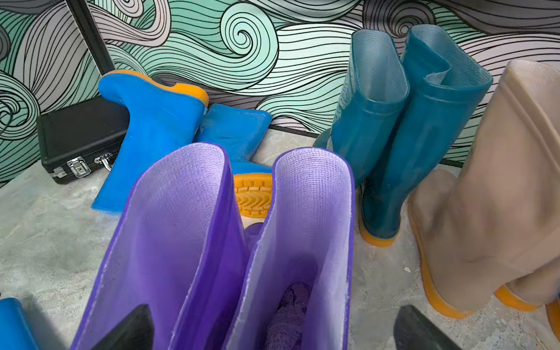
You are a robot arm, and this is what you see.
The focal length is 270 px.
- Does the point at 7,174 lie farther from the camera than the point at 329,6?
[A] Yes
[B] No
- A
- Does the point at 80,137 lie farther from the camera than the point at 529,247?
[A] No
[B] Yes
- B
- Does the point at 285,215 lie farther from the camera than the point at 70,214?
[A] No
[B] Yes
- A
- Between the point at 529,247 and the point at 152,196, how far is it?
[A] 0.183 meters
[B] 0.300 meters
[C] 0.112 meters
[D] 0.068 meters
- B
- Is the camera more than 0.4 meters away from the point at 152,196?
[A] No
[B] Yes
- A
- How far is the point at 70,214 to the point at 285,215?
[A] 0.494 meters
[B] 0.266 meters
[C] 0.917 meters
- A
